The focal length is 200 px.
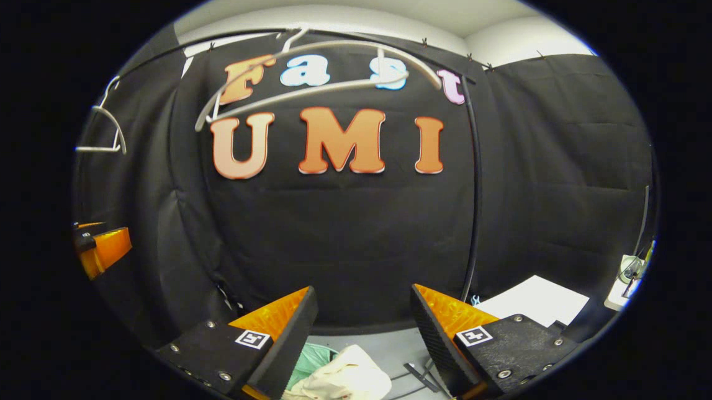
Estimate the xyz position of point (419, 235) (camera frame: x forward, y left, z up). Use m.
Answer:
(0.908, -0.304, -0.193)

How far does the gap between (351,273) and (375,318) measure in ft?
1.372

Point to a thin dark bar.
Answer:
(421,376)

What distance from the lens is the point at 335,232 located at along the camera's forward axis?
2.769 ft

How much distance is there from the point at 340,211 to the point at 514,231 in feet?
3.520

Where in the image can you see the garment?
(343,381)

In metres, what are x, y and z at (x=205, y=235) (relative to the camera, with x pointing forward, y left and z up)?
(0.747, 0.735, -0.196)

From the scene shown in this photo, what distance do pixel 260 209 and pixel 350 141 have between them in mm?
504

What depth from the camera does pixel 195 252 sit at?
27.10 inches

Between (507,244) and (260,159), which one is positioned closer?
(260,159)

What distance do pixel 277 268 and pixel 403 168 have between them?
2.590 ft

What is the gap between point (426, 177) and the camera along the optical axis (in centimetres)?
87.2

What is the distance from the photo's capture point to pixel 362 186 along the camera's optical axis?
828mm

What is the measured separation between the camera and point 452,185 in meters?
0.904

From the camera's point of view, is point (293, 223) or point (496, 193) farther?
point (496, 193)

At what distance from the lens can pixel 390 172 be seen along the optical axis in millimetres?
839

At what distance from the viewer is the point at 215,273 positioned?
77.6cm

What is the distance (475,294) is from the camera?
1025 millimetres

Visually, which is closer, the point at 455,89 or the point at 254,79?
the point at 254,79
